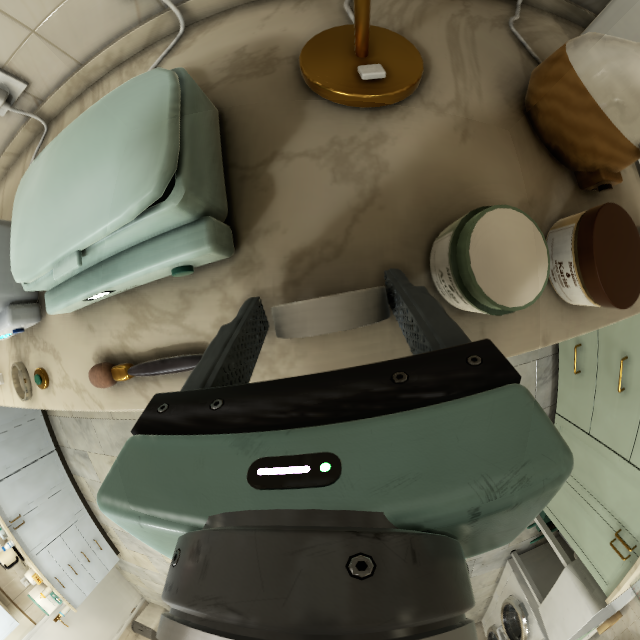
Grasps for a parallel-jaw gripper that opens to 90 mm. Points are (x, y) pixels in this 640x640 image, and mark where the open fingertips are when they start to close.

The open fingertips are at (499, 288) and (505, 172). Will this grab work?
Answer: No

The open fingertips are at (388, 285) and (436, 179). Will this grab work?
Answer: No

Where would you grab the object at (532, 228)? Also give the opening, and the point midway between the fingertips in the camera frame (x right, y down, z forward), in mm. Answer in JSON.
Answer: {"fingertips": [[467, 197], [496, 328]], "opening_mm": 90, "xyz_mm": [108, -38, 159]}

